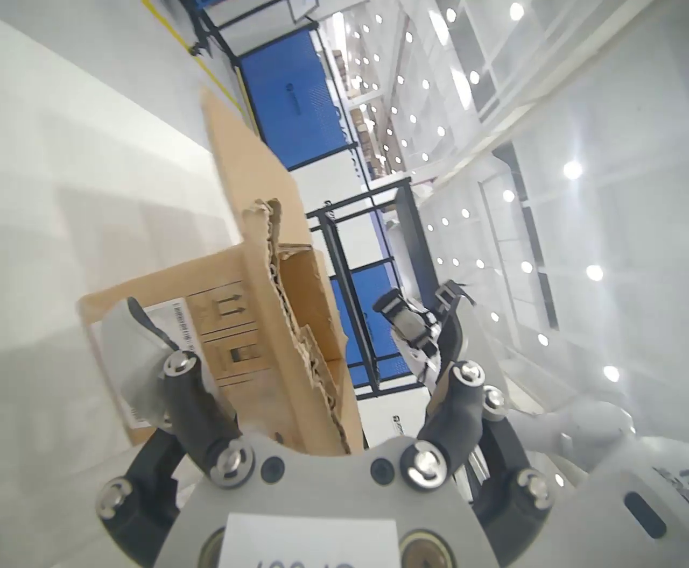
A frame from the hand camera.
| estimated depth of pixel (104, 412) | 0.20 m |
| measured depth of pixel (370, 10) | 3.87 m |
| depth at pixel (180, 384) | 0.08 m |
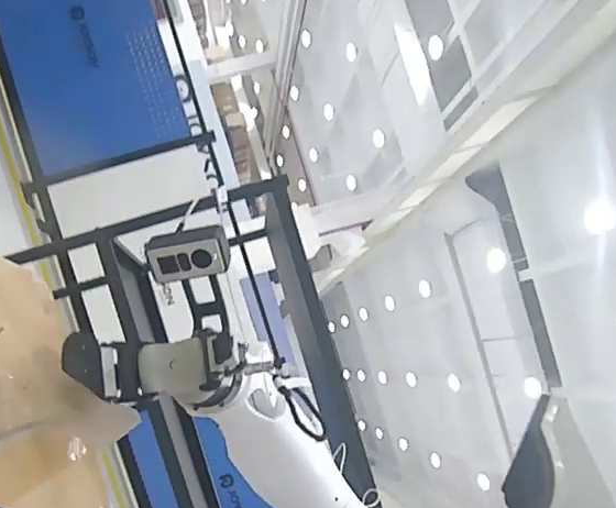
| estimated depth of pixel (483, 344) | 5.73 m |
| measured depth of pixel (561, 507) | 0.08 m |
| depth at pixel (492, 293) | 5.69 m |
